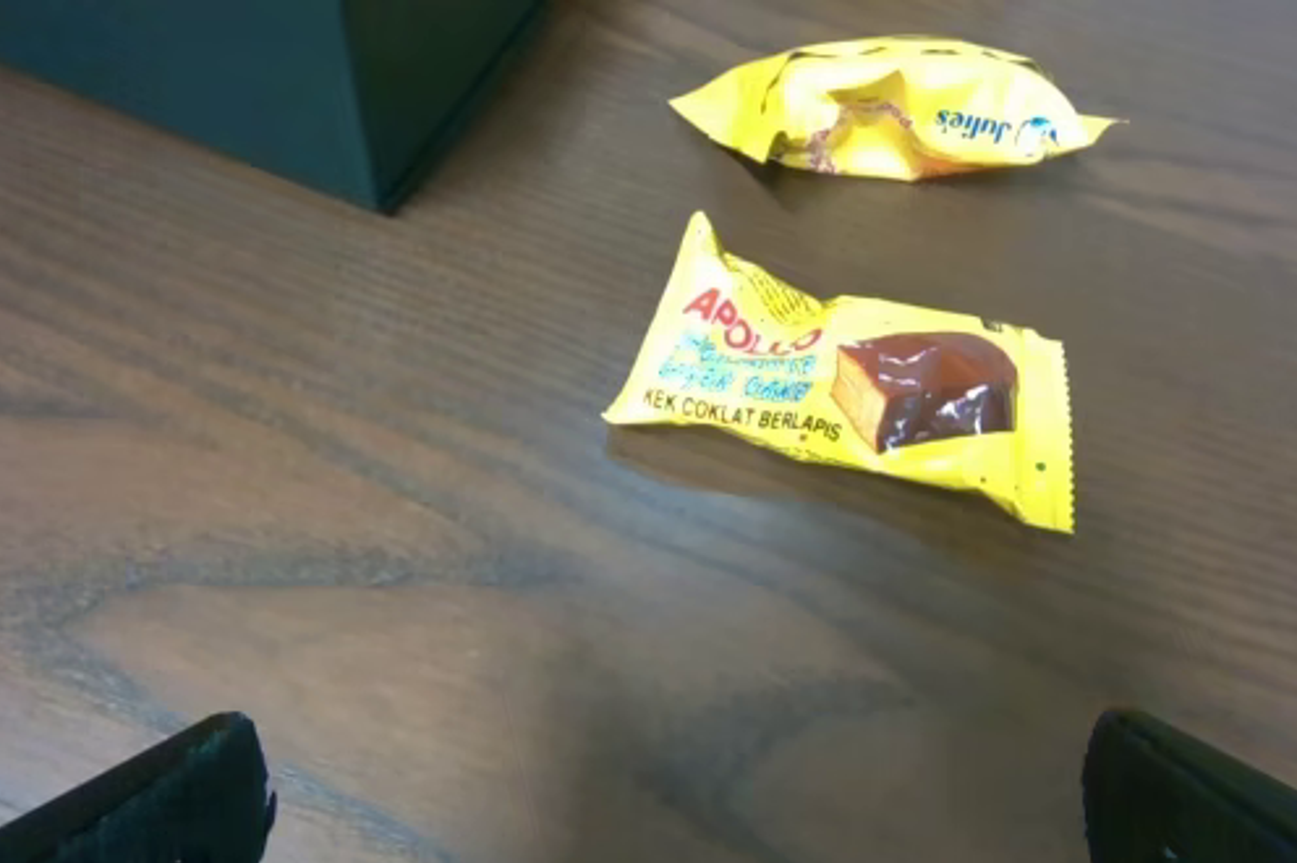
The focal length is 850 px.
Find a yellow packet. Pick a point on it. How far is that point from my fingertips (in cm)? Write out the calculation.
Where the fingertips would meet: at (660, 779), depth: about 9.5 cm
Yellow packet: at (898, 390), depth: about 19.5 cm
Ahead = object depth - fingertip depth = 19.5 - 9.5 = 10.0 cm
Right of the fingertips: about 5.4 cm
Down from the fingertips: about -5.2 cm
Distance = sqrt(ahead^2 + right^2 + down^2) = sqrt(10.0^2 + 5.4^2 + (-5.2)^2) = 12.5 cm
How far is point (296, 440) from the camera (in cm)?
19.5
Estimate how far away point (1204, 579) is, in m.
0.212
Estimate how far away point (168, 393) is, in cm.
19.6
